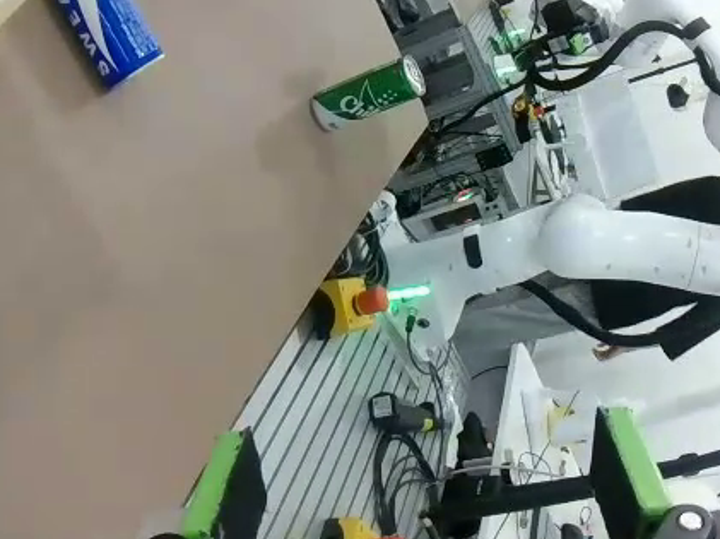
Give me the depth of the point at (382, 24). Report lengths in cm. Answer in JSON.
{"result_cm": 103}
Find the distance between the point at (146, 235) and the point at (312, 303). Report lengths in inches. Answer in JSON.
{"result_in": 17}
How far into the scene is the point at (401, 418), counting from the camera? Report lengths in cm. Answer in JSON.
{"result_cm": 96}
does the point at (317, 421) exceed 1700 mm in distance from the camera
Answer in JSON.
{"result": false}
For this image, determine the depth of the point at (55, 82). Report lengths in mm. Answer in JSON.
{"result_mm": 410}
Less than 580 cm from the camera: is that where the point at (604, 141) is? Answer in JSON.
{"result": true}
